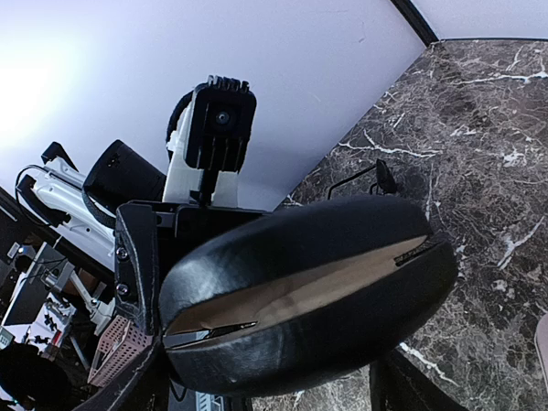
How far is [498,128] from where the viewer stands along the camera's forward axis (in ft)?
1.099

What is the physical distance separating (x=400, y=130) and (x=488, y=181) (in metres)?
0.231

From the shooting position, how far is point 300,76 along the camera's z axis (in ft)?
2.136

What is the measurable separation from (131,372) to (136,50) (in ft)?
2.179

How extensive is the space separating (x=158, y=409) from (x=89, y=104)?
68.6 centimetres

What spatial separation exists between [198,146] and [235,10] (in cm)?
54.7

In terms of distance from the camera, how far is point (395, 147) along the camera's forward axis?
494 millimetres

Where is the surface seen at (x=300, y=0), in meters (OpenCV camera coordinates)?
(0.059, -0.447, 0.585)

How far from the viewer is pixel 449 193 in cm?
35.0

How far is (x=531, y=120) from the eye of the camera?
29.3 centimetres

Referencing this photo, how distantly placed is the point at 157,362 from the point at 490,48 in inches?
25.41

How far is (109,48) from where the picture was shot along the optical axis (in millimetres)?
546

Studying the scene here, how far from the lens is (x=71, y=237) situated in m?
0.685

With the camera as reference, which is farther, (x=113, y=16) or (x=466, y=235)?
(x=113, y=16)

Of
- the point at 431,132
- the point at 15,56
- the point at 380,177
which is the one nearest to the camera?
the point at 380,177

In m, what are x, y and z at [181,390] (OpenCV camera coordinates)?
(-0.173, 0.349, 0.505)

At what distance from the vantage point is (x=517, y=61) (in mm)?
357

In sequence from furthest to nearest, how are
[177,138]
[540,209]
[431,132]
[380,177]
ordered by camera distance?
[431,132]
[380,177]
[540,209]
[177,138]

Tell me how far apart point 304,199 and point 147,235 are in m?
0.507

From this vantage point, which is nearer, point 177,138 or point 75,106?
point 177,138

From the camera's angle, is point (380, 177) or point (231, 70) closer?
point (380, 177)

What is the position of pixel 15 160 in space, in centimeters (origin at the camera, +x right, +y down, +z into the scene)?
(-63.5, -11.0, 58.3)

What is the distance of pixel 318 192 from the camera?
604 mm
